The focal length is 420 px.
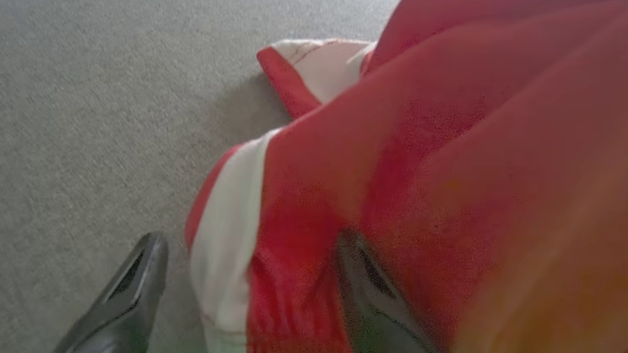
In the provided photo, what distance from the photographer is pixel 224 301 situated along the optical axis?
0.095 m

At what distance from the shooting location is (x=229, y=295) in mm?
96

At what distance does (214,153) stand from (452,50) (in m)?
0.092

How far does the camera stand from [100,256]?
125mm

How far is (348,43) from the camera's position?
0.555 feet

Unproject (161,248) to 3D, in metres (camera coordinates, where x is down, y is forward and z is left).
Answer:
(0.018, 0.098, 0.036)

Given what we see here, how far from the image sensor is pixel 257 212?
0.101m

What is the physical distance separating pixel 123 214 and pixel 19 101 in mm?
77

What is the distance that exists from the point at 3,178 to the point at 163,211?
0.062 m

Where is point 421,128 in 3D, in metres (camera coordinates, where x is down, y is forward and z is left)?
(-0.010, 0.099, -0.024)

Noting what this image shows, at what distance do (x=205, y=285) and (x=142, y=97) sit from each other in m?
0.105

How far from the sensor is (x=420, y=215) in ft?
0.315

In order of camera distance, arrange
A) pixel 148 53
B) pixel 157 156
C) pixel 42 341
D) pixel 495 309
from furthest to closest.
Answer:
pixel 148 53 → pixel 157 156 → pixel 42 341 → pixel 495 309

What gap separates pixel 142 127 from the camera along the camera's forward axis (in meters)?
0.160

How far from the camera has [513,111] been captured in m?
0.087

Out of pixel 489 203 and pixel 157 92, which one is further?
pixel 157 92

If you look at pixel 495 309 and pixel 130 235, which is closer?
pixel 495 309

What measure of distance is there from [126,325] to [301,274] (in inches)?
1.64

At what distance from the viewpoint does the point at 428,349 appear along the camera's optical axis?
0.076 metres

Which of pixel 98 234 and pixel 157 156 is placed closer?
pixel 98 234

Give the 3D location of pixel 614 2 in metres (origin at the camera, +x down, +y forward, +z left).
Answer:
(-0.033, 0.087, -0.056)

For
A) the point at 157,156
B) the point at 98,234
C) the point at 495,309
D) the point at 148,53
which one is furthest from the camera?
the point at 148,53
